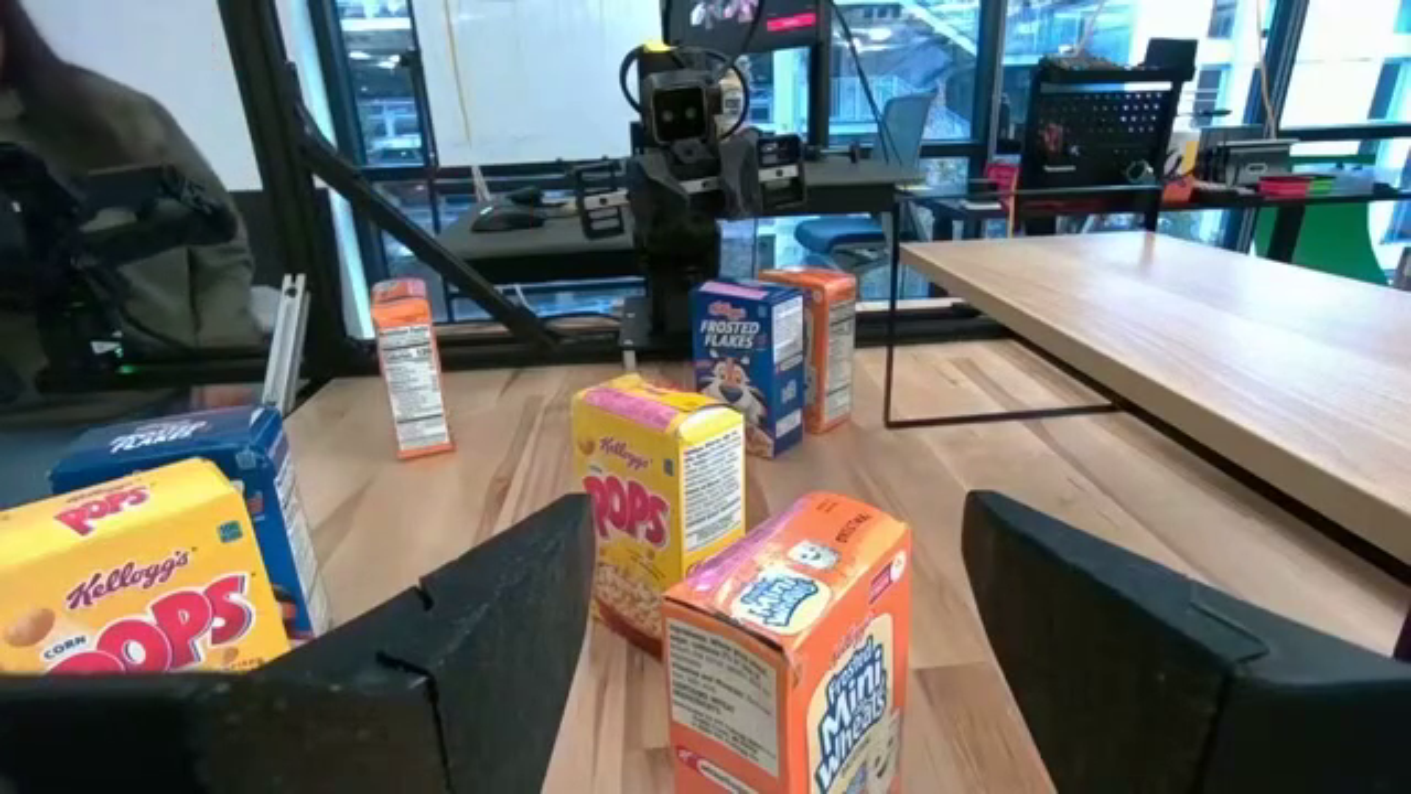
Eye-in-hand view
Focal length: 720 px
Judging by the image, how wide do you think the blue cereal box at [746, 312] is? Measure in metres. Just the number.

0.081

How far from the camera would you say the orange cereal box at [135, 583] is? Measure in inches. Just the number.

9.4

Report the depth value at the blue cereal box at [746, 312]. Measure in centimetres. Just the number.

49.9

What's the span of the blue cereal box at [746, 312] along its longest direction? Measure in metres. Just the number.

0.129

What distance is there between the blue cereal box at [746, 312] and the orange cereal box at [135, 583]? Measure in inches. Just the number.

14.2

